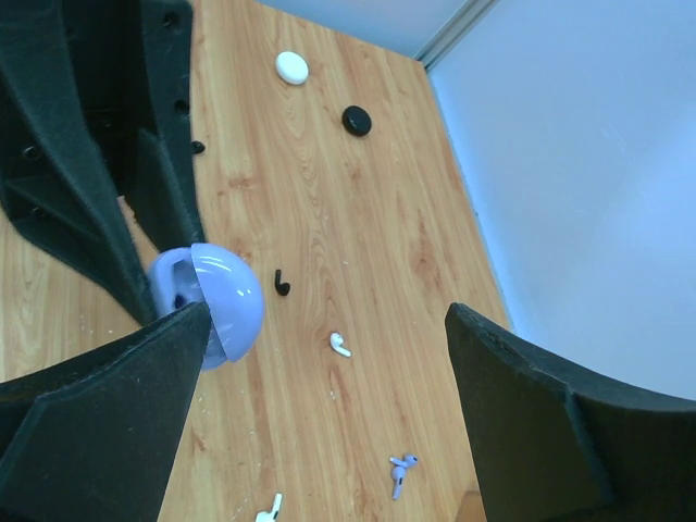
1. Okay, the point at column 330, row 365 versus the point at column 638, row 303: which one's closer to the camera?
the point at column 330, row 365
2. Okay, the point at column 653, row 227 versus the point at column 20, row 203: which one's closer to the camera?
the point at column 20, row 203
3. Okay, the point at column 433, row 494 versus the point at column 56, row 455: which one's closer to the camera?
the point at column 56, row 455
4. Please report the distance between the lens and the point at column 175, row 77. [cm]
around 16.9 centimeters
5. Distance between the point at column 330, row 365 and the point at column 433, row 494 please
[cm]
around 19.4 centimeters
